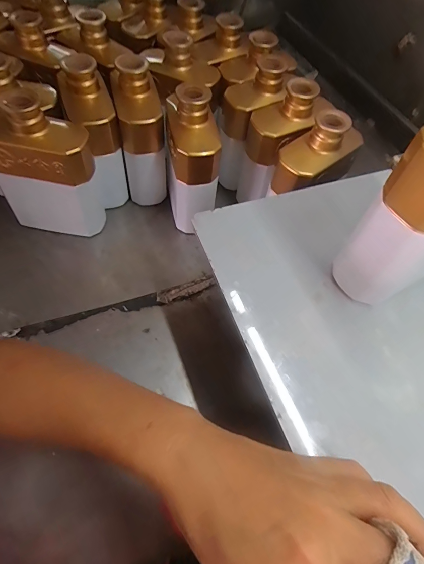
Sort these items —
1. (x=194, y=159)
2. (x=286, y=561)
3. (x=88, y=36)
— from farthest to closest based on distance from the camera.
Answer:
(x=88, y=36) > (x=194, y=159) > (x=286, y=561)

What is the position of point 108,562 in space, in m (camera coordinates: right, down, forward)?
(-0.086, 0.233, 0.274)

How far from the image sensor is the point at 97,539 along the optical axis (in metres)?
0.287

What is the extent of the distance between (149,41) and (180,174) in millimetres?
246

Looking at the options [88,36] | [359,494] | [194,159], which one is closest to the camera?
[359,494]

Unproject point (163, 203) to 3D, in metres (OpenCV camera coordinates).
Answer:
(-0.070, -0.115, 0.481)

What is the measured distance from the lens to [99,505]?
0.306 m

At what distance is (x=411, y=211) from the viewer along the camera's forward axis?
20.6cm

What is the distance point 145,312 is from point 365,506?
11.45 inches

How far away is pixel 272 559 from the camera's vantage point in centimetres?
14.5

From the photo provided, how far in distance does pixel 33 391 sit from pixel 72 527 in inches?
6.23

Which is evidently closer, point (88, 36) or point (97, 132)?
point (97, 132)

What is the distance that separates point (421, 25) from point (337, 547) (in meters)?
0.713

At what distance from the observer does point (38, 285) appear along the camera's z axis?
408 millimetres

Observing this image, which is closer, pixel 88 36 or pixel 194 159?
pixel 194 159

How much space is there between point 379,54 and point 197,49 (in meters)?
0.380

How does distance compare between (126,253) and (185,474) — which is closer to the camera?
(185,474)

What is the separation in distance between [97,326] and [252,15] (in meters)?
0.538

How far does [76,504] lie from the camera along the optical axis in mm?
305

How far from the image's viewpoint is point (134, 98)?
381mm

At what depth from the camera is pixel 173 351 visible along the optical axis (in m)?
0.379

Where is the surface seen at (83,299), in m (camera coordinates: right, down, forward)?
(-0.159, 0.022, 0.410)

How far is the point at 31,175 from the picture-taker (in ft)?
1.218
